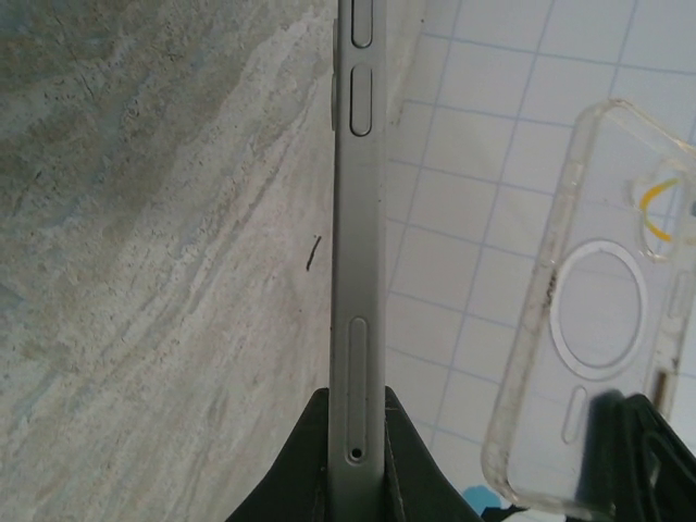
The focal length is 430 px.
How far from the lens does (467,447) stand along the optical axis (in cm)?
47.2

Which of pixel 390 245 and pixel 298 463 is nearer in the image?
pixel 298 463

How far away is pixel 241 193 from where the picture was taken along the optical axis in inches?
7.07

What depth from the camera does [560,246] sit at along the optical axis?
0.151 meters

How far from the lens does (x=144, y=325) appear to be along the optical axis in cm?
14.3

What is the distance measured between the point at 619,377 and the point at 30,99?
20.6cm

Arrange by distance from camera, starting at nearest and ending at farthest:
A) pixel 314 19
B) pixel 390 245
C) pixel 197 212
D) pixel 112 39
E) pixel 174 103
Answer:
pixel 112 39 < pixel 174 103 < pixel 197 212 < pixel 314 19 < pixel 390 245

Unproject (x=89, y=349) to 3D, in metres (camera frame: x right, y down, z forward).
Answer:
(-0.075, 0.025, 0.123)

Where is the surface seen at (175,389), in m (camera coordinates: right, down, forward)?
(-0.069, 0.051, 0.171)

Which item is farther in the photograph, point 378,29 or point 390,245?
point 390,245

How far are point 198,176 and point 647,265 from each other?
0.179 m

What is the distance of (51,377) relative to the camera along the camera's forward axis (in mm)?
113

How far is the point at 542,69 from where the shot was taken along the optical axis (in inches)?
17.86

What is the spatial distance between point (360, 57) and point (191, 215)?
0.095 meters

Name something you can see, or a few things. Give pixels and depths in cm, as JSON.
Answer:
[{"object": "phone case", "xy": [593, 315], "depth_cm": 15.9}]

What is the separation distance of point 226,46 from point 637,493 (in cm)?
21.3

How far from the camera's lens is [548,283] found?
0.149 m

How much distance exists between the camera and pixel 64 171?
0.331ft
